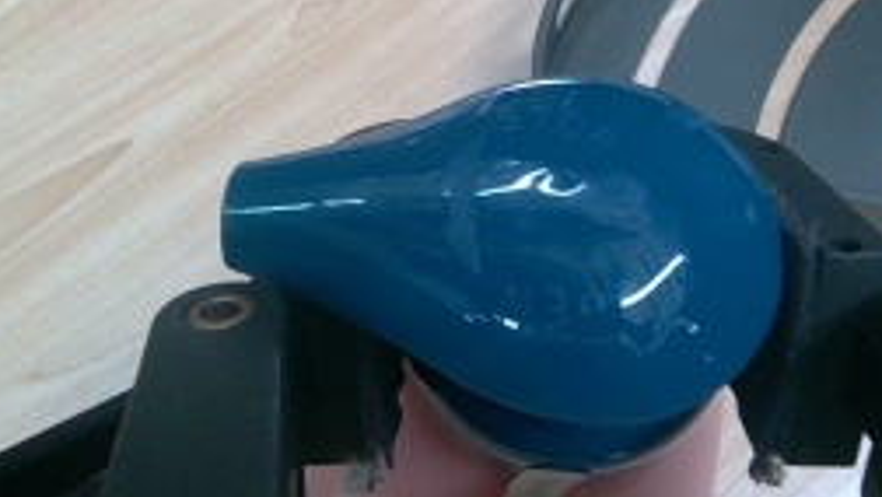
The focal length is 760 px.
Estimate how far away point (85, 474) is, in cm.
6.8
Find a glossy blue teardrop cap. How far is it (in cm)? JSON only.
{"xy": [512, 232], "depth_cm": 7.4}
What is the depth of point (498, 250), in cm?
7.4
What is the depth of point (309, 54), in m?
0.254
